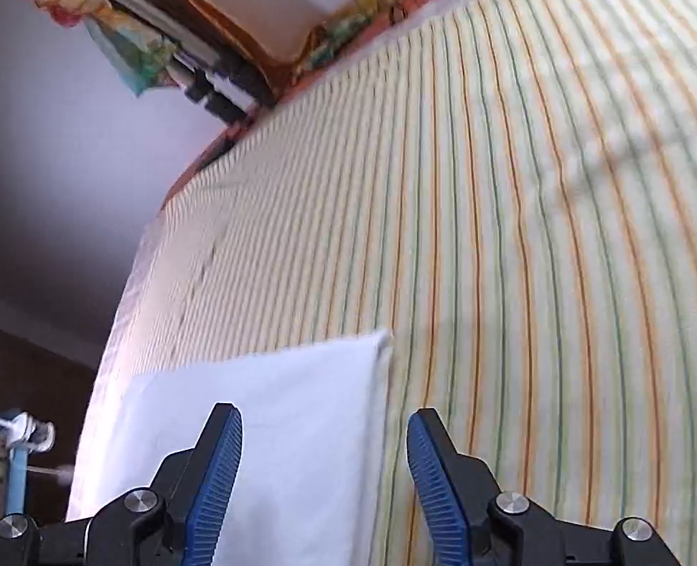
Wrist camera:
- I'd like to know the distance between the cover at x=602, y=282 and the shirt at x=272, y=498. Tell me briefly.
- Roughly 13.7 centimeters in a straight line.
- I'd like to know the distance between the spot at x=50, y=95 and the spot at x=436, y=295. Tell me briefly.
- Roughly 59.7 centimeters in a straight line.
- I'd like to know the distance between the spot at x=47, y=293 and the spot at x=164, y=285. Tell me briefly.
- Roughly 105.9 centimeters in a straight line.
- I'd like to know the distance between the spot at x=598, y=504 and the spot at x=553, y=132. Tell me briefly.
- Roughly 12.5 centimeters in a straight line.
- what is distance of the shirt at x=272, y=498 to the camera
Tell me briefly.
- 15.2 centimeters or so.
